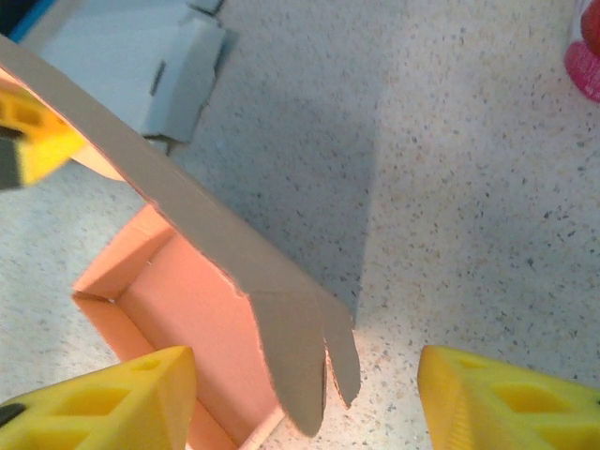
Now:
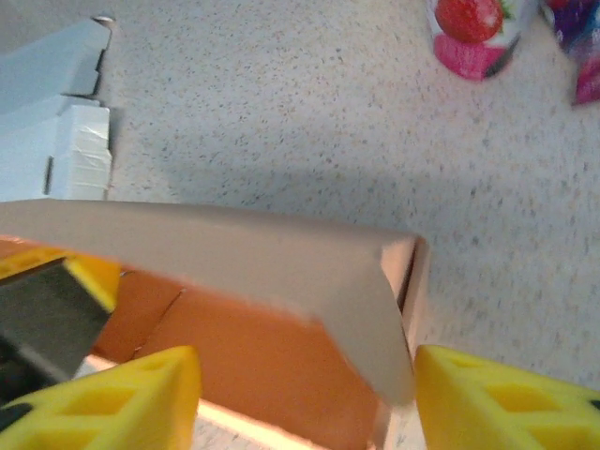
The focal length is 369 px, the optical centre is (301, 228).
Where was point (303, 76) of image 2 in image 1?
[417, 48]
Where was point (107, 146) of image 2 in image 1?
[213, 66]
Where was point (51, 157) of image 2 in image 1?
[164, 63]
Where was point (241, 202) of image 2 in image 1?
[319, 154]
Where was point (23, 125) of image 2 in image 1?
[148, 25]
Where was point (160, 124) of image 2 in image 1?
[267, 58]
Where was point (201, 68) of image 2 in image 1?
[320, 13]
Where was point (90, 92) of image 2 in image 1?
[213, 9]
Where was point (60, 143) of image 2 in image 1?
[175, 51]
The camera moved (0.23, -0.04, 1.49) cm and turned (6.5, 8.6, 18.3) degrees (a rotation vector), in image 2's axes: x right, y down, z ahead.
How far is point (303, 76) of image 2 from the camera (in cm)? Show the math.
Same point in image 1: (417, 48)
Lens distortion: small
Without the rotation = (417, 48) rotated by (-6.5, -8.6, -18.3) degrees = (304, 84)
Parallax in y = 84 - 76 = 8 px, too small to triangulate
Depth by eye ≈ 30.4 cm
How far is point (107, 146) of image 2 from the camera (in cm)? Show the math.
Same point in image 1: (213, 66)
Lens distortion: small
Without the rotation = (213, 66) rotated by (-6.5, -8.6, -18.3) degrees = (116, 150)
Parallax in x = 116 - 107 = 9 px, too small to triangulate
Depth by eye ≈ 35.2 cm
